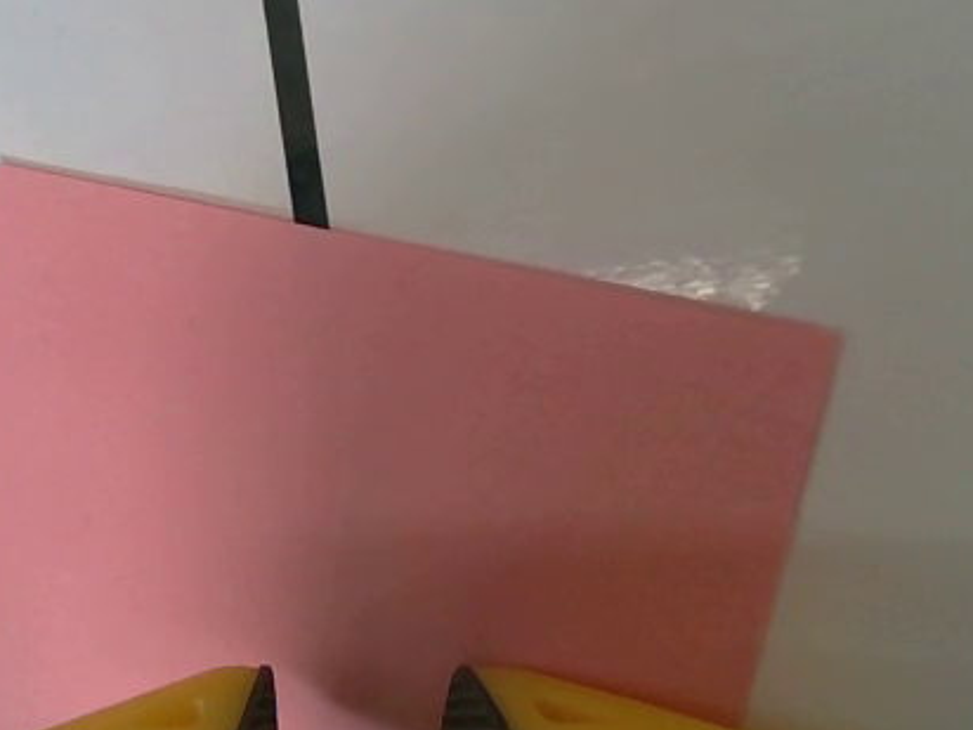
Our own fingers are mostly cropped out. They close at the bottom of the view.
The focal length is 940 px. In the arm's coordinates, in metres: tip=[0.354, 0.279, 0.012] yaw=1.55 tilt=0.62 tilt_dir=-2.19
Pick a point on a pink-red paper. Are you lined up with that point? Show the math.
Pink-red paper: at (362, 464)
Going straight down, the gripper lands at: (391, 696)
Offset right in the image ≈ -0.002 m
Offset up in the image ≈ 0.024 m
Image right, in the arm's axes = (cos(yaw), sin(yaw)) = (cos(1.55), sin(1.55)) = (0.021, 1.000)
Image up, in the arm's axes = (-sin(yaw), cos(yaw)) = (-1.000, 0.021)
Move = offset right × image right + offset up × image up = -0.002 × (0.021, 1.000) + 0.024 × (-1.000, 0.021) = (-0.024, -0.001) m
Target = tip + move = (0.354, 0.279) + (-0.024, -0.001) = (0.330, 0.278) m
Distance to move = √((-0.024)² + (-0.001)²) = 0.024 m
Lined up (within 0.02 m)? 0.024 ≥ 0.02, so no
